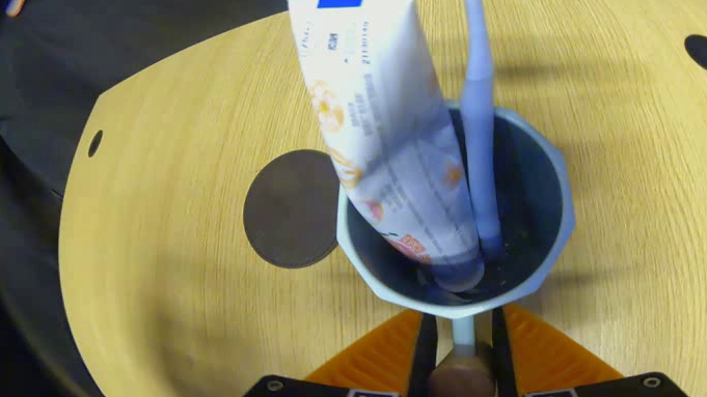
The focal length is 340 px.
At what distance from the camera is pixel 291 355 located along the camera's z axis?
21.7cm

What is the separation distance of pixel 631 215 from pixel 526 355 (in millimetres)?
132

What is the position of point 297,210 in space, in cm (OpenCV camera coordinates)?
(-4.2, 1.1, 24.5)

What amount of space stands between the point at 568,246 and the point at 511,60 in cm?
16.0

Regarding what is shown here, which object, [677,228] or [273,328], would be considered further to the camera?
[273,328]

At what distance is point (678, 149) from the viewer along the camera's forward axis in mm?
141

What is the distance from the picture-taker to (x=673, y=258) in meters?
0.129

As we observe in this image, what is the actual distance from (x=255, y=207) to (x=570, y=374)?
9.47 inches

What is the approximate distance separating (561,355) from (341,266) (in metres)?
0.153

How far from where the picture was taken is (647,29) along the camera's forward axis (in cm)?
16.4

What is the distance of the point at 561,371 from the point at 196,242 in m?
0.291

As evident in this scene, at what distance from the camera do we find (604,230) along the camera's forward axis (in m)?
0.155

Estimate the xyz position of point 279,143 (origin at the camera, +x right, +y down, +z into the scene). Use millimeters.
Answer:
(-63, -49, 272)

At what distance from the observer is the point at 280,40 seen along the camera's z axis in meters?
0.317

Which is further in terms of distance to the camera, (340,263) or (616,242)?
(340,263)

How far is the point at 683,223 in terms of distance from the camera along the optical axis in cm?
13.0

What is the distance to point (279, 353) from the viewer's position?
0.221 m

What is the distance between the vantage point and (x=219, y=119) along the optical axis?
31.7 centimetres

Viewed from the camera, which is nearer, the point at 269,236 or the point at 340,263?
the point at 340,263

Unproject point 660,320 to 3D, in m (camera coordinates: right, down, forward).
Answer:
(0.170, 0.094, 0.123)

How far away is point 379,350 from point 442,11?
29.3 cm
